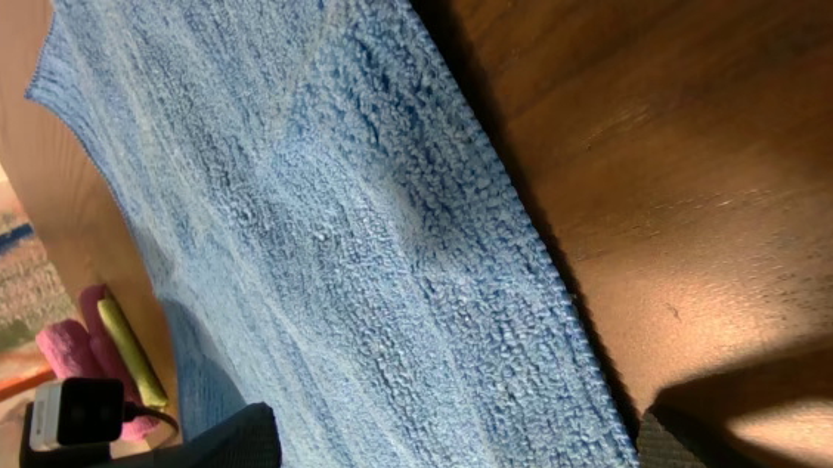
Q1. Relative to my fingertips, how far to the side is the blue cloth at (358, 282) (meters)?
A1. left: 0.029 m

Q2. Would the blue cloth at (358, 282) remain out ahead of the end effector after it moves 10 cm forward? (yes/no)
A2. no

